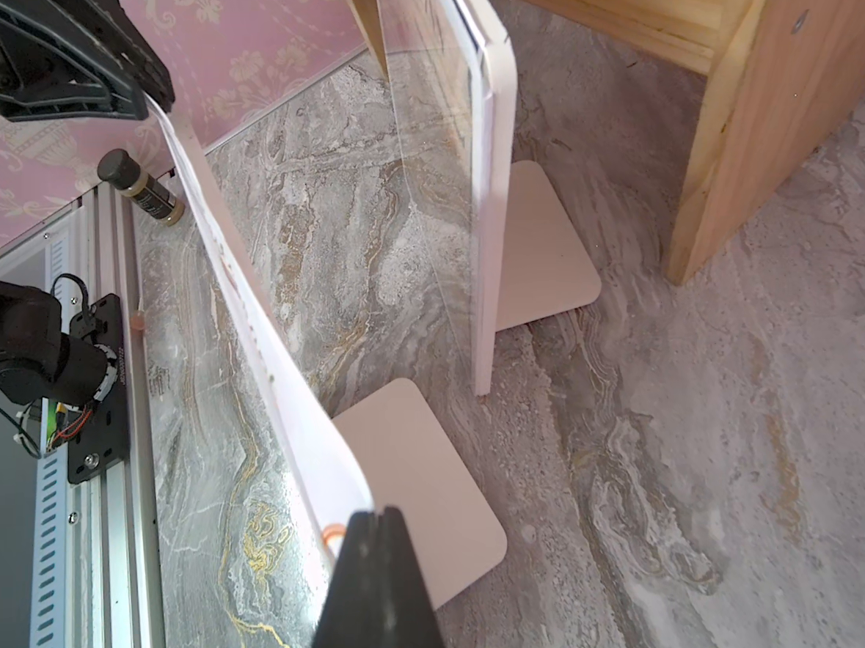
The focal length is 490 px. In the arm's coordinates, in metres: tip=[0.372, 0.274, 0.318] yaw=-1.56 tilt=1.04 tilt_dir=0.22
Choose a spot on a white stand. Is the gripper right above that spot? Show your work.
White stand: pixel (418, 479)
Spot straight below the gripper: (517, 568)
Offset right in the picture ≈ -0.067 m
Offset up in the picture ≈ 0.056 m
Picture right, in the arm's axes = (cos(yaw), sin(yaw)) = (cos(-1.56), sin(-1.56)) = (0.011, -1.000)
Picture up, in the arm's axes = (-sin(yaw), cos(yaw)) = (1.000, 0.011)
Move = offset right × picture right + offset up × picture up = -0.067 × (0.011, -1.000) + 0.056 × (1.000, 0.011) = (0.055, 0.068) m
Target = tip + move = (0.372, 0.274) + (0.055, 0.068) = (0.427, 0.342) m
Distance to move = √(0.055² + 0.068²) = 0.087 m
Lined up (within 0.02 m)? 0.087 ≥ 0.02, so no
